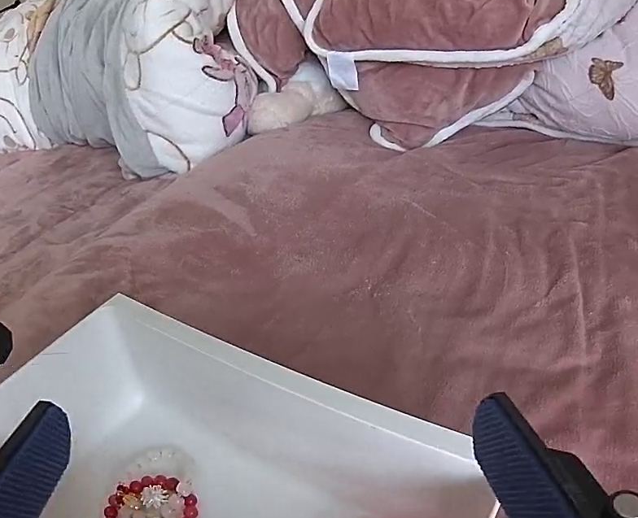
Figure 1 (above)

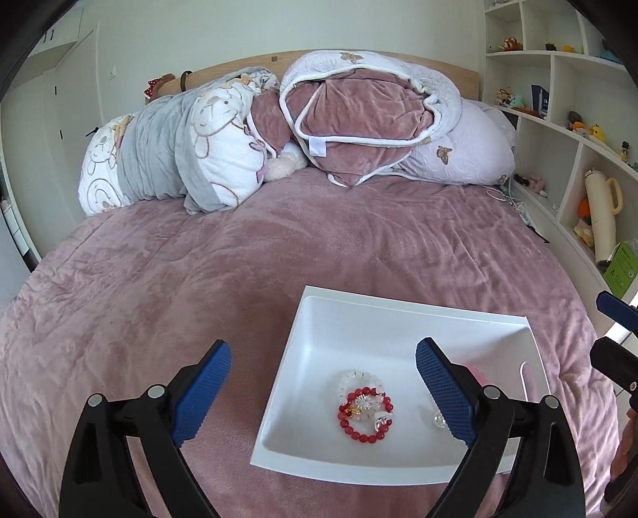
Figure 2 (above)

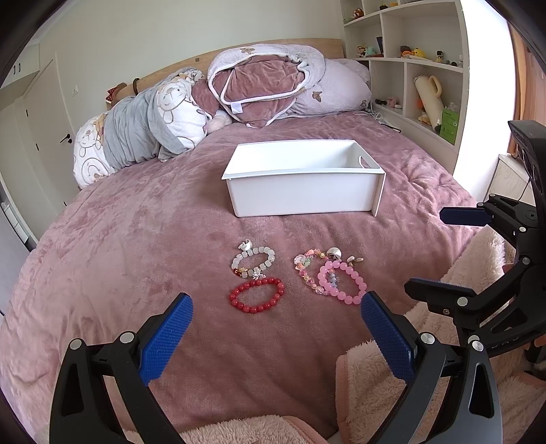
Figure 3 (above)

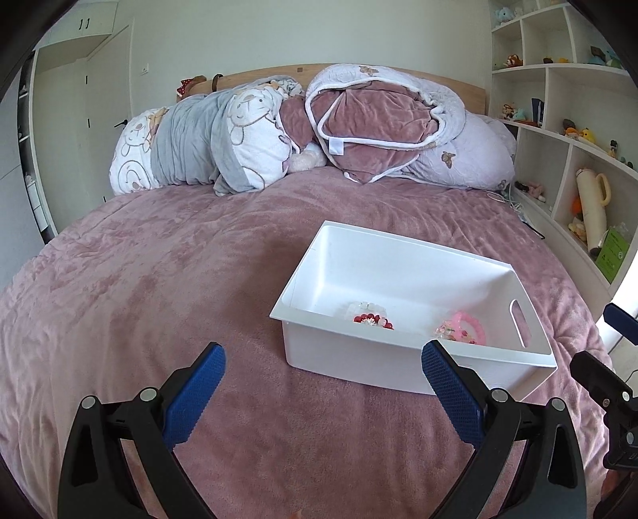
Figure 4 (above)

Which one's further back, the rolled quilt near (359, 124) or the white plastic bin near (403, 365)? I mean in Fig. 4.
the rolled quilt
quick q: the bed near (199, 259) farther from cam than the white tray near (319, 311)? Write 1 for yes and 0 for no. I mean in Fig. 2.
1
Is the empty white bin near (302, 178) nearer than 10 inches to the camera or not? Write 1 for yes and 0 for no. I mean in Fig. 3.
0
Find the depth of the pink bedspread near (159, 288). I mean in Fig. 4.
Roughly 13 inches.
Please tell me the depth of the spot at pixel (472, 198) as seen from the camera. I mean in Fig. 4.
Depth: 29 inches.
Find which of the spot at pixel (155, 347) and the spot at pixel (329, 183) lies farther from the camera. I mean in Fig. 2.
Probably the spot at pixel (329, 183).
